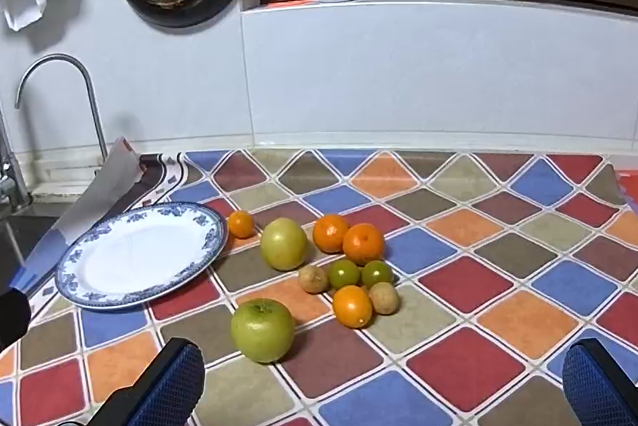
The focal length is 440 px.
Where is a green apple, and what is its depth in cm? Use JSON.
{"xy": [262, 329], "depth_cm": 30.6}
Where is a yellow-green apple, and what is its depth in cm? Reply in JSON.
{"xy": [283, 244], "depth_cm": 41.9}
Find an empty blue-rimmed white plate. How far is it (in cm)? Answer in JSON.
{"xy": [74, 283], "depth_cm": 38.9}
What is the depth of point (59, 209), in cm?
61.7
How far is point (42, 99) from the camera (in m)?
0.63
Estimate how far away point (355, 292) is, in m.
0.36
